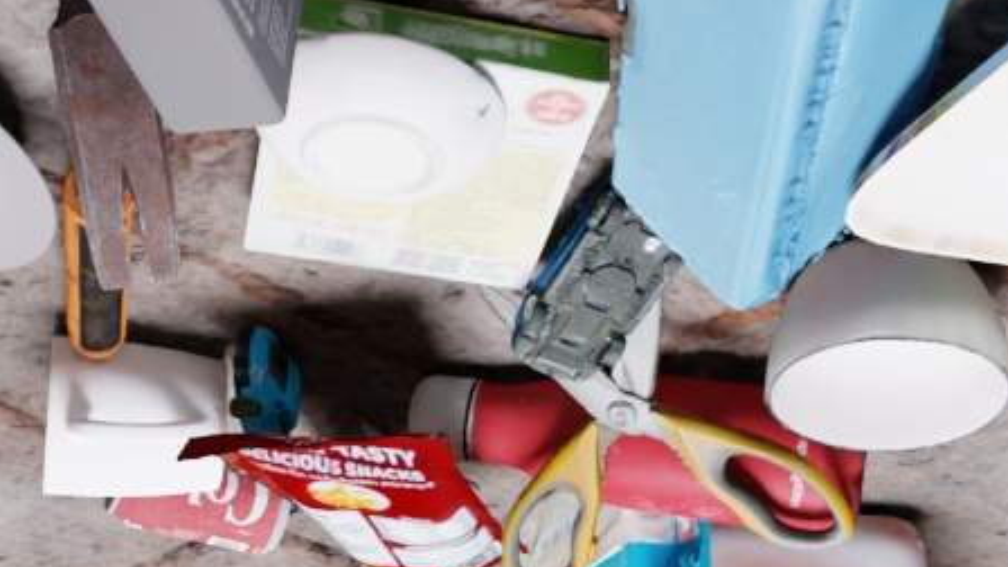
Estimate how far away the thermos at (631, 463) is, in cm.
107.4
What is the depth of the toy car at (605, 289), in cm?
93.8
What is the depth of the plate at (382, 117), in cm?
82.5
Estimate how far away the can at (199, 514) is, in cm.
118.0
